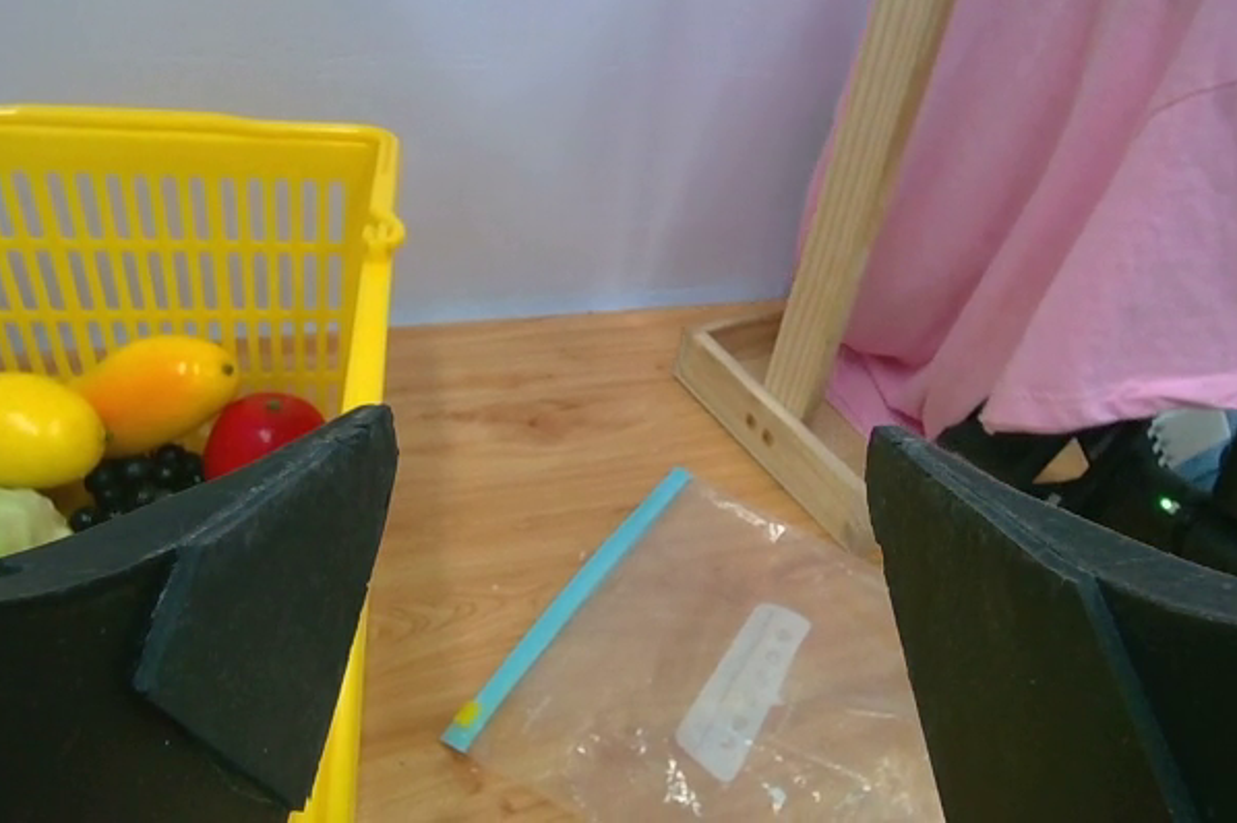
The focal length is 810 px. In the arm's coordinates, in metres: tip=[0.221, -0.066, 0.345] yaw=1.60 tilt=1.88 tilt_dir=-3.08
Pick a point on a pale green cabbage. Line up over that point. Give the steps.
Pale green cabbage: pixel (1, 522)
Where the gripper would land: below the picture
Gap right in the picture ~ -0.303 m
Gap up in the picture ~ 0.179 m
Picture right, in the arm's axes = (cos(yaw), sin(yaw)) = (cos(1.60), sin(1.60)) = (-0.029, 1.000)
Picture up, in the arm's axes = (-sin(yaw), cos(yaw)) = (-1.000, -0.029)
Move = gap right * picture right + gap up * picture up = -0.303 * (-0.029, 1.000) + 0.179 * (-1.000, -0.029) = (-0.170, -0.308) m
New position = tip + move = (0.221, -0.066) + (-0.170, -0.308) = (0.051, -0.374) m
Length of the move = sqrt((-0.170)**2 + (-0.308)**2) = 0.352 m
Lined up before the move (within 0.02 m)? 0.352 >= 0.02, so no
